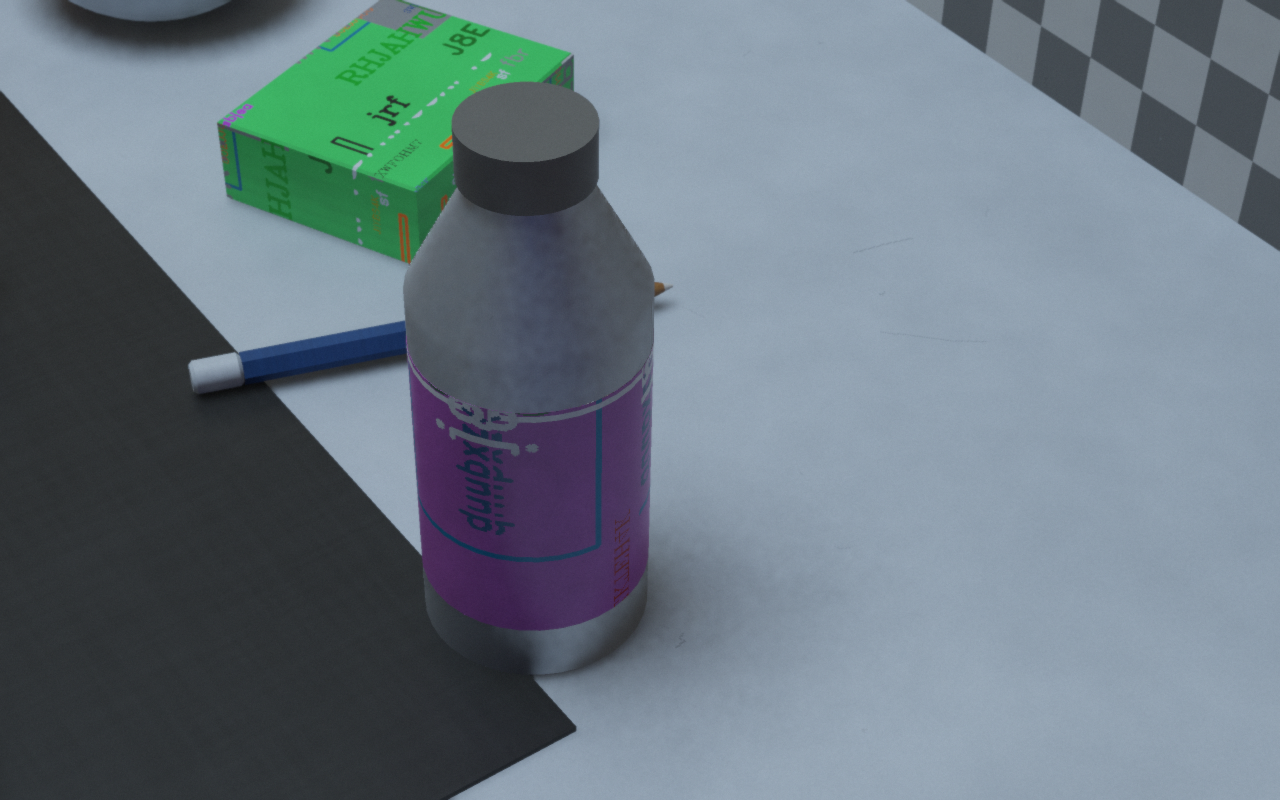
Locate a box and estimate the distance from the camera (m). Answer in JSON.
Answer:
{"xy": [373, 123], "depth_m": 0.625}

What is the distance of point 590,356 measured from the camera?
17.22 inches

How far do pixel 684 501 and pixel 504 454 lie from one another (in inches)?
4.03

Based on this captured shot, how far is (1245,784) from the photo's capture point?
47.5cm

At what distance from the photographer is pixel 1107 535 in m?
0.536

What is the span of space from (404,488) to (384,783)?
0.099 meters

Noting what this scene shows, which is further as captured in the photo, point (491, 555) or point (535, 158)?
point (491, 555)

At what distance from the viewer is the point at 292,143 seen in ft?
2.021

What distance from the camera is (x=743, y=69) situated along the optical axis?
0.705 m

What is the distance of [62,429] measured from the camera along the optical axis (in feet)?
1.833

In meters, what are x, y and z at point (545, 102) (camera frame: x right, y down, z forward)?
(-0.019, -0.061, 0.433)

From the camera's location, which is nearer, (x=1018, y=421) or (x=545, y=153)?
(x=545, y=153)

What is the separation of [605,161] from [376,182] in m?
0.087

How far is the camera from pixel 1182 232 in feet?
2.092

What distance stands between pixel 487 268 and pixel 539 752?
0.386 feet

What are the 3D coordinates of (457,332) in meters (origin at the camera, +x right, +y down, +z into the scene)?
(-0.038, -0.014, 0.436)

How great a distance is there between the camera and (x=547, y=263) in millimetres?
430

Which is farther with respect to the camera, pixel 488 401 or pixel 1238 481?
pixel 1238 481
